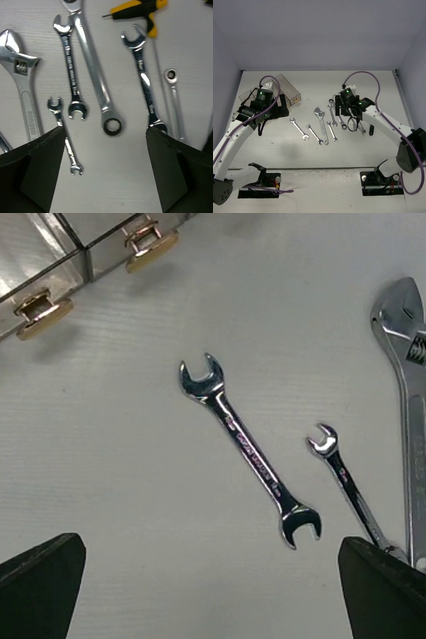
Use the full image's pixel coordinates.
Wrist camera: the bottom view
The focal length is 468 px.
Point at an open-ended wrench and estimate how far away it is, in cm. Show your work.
Location: (250, 452)
Opposite edges: (201, 377), (299, 527)
Apparent span = sqrt((299 - 201)^2 + (527 - 377)^2) = 179 px
True span ≈ 13.8 cm
Depth = focal length * true span / apparent span = 468 * 13.8 / 179 = 36.1 cm
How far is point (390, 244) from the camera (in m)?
0.356
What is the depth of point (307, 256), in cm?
34.3
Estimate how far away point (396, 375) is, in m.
0.372
